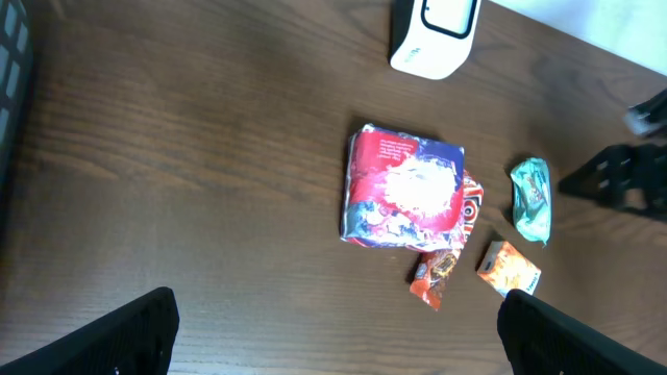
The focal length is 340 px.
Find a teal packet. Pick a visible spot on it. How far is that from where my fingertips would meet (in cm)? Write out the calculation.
Where the fingertips would meet: pixel (333, 308), depth ≈ 9.5 cm
Teal packet: pixel (528, 175), depth ≈ 46.3 cm
Forward = object depth - fingertip depth = 46.3 - 9.5 = 36.8 cm
Right of the fingertips ≈ 26.6 cm
Down from the fingertips ≈ -5.1 cm
Straight-line distance = √(forward² + right² + down²) = √(36.8² + 26.6² + (-5.1)²) = 45.7 cm
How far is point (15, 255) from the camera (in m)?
0.27
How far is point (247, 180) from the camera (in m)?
0.35
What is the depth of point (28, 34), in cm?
29.0
